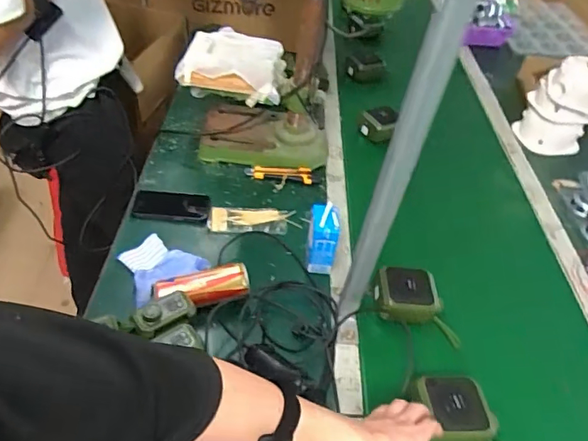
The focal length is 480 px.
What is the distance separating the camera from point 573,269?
940 millimetres

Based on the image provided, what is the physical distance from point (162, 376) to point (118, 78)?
102.7 cm

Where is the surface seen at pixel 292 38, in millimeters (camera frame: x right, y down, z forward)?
(-6, -543, 1441)

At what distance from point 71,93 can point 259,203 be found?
0.42 meters

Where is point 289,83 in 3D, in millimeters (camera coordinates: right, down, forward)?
(-11, -287, 1015)

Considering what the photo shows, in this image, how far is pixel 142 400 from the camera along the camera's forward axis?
0.33m

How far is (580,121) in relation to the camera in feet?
3.79

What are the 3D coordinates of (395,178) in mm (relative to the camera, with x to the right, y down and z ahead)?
(123, -52, 599)

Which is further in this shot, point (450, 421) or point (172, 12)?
point (172, 12)

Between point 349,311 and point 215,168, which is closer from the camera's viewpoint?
point 349,311

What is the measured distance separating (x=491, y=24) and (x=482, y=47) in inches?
2.86

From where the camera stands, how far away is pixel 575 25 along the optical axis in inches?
68.39

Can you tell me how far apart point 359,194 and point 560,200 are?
437 millimetres

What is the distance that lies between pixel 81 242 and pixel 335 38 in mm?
1055

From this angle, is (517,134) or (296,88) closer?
(296,88)

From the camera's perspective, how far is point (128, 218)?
36.19 inches

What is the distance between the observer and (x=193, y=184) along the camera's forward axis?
101.5 cm

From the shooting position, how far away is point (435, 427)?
573mm

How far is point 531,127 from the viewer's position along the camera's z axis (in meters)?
1.23

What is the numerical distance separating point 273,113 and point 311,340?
591mm

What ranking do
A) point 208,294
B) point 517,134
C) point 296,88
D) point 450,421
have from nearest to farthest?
1. point 450,421
2. point 208,294
3. point 296,88
4. point 517,134

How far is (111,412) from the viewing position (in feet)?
1.03

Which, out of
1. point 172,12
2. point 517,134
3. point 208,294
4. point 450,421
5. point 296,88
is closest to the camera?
point 450,421
